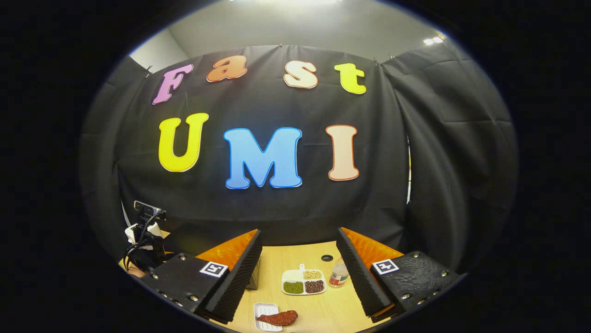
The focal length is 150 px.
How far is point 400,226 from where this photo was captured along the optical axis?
0.65 meters

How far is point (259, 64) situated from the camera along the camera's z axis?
59.1cm

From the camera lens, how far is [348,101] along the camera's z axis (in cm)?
68.7

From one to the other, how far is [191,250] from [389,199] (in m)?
1.18

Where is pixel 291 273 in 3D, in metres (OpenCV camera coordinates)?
(-0.017, 0.451, 0.429)

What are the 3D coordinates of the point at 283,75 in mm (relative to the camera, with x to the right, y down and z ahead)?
(-65, -559, 622)

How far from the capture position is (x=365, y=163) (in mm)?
706

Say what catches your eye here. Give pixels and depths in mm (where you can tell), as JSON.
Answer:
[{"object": "bottle", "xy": [339, 275], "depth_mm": 328}, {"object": "bean dish", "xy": [304, 282]}, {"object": "reddish-brown food", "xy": [278, 317]}]

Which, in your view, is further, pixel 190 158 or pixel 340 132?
pixel 340 132

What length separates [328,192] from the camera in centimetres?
68.4

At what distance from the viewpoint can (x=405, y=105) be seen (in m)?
0.61

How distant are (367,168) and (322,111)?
15.99 inches

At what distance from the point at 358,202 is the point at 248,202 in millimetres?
552

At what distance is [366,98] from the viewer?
69.8cm

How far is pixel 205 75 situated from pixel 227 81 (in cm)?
16.5

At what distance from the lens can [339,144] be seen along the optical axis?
2.248 ft

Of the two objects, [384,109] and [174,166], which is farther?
[384,109]
